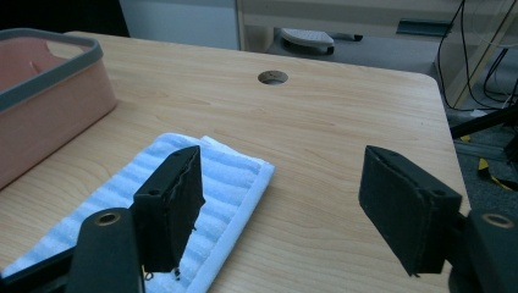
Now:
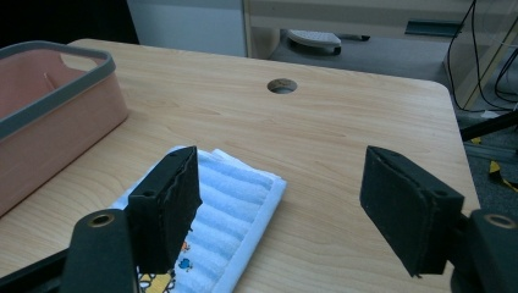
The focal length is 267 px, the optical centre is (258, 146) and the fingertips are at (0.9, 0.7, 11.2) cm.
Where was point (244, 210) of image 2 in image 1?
[231, 194]
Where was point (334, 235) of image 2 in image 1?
[322, 219]
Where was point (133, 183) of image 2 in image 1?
[120, 170]
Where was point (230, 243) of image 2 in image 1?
[216, 226]
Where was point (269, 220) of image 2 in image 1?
[256, 204]
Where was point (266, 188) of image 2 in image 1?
[254, 172]
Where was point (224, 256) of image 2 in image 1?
[210, 239]
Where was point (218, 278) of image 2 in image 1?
[203, 260]
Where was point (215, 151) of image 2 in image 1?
[204, 138]
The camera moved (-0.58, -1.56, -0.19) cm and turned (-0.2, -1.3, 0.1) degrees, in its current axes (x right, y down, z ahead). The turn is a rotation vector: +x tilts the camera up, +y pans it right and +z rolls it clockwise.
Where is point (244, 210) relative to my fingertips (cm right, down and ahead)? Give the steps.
Same point in image 1: (231, 194)
Lens distortion: small
With the camera's turn undone = (231, 194) rotated by (0.2, 1.3, -0.1) degrees = (237, 193)
Disparity in y = 193 - 210 = -17 px
Pixels from centre = 193 - 146 = 47 px
Depth = (focal length × move down - pixels from centre × move ahead) / disparity = (267 × (-1.56) - 47 × (-0.19)) / (-17) = (-416.52 - (-8.93)) / (-17) = -407.59 / (-17) = 24.0 cm
Right of the camera = (x - centre x) × depth / focal length = (244 - 258) × 24.0 / 267 = -1.3 cm
Down from the camera = (y - centre y) × depth / focal length = (210 - 146) × 24.0 / 267 = 5.8 cm
Offset = (right, down, depth) - fingertips = (-1.3, 5.8, 24.0) - (0.9, 0.7, 11.2) = (-2.2, 5.1, 12.8) cm
Between the fingers? no
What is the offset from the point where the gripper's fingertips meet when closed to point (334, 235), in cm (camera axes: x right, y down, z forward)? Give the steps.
Same point in image 1: (322, 219)
Lens distortion: small
With the camera's turn undone = (322, 219) rotated by (0.2, 1.3, -0.1) degrees = (329, 218)
Disparity in y = 218 - 235 = -17 px
Pixels from centre = 218 - 146 = 72 px
Depth = (focal length × move down - pixels from centre × move ahead) / disparity = (267 × (-1.56) - 72 × (-0.19)) / (-17) = (-416.52 - (-13.68)) / (-17) = -402.84 / (-17) = 23.7 cm
Right of the camera = (x - centre x) × depth / focal length = (334 - 258) × 23.7 / 267 = 6.7 cm
Down from the camera = (y - centre y) × depth / focal length = (235 - 146) × 23.7 / 267 = 7.9 cm
Offset = (right, down, depth) - fingertips = (6.7, 7.9, 23.7) - (0.9, 0.7, 11.2) = (5.8, 7.2, 12.5) cm
Between the fingers? no
